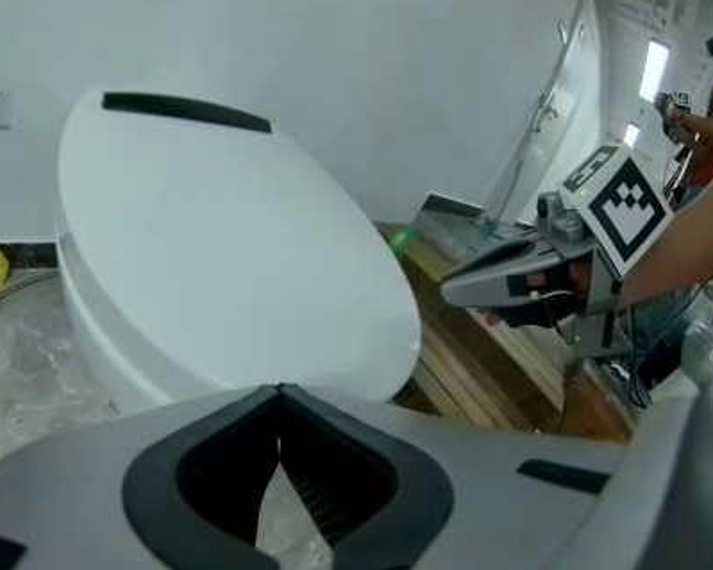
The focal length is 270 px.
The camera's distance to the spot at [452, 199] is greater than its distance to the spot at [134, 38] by 1285 mm.
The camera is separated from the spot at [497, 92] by 1165 mm.
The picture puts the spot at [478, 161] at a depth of 1476 mm.
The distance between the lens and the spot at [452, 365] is 862 mm.
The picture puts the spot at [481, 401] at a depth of 800 mm.
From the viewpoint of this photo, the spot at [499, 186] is 1914 mm away.
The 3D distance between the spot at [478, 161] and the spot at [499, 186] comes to 564 mm.
